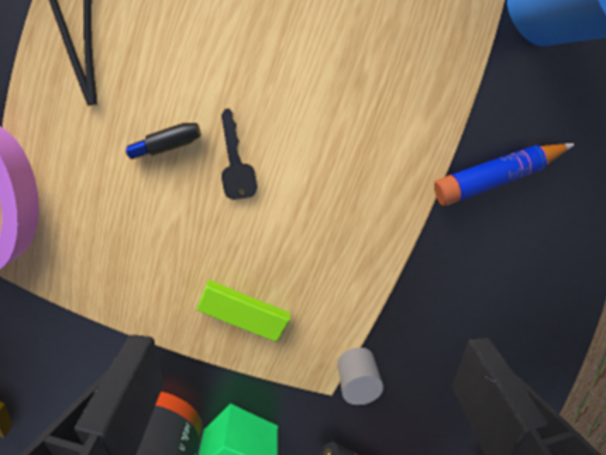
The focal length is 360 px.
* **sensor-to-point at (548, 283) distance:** 9.0 inches
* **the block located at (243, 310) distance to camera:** 8.1 inches
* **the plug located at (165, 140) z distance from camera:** 6.7 inches
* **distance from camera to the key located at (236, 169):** 7.4 inches
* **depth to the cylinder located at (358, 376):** 8.0 inches
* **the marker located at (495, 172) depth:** 7.2 inches
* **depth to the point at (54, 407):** 9.8 inches
